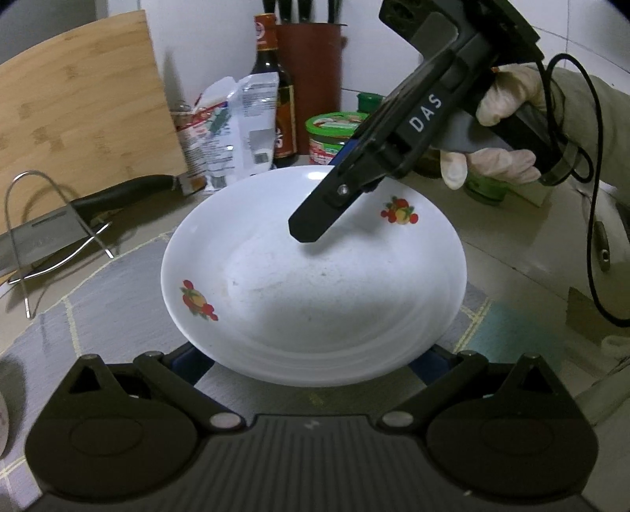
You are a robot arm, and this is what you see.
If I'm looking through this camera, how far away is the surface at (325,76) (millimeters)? 403
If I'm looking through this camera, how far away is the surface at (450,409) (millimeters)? 59
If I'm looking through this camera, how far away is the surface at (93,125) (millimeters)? 241
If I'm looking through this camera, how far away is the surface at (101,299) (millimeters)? 249
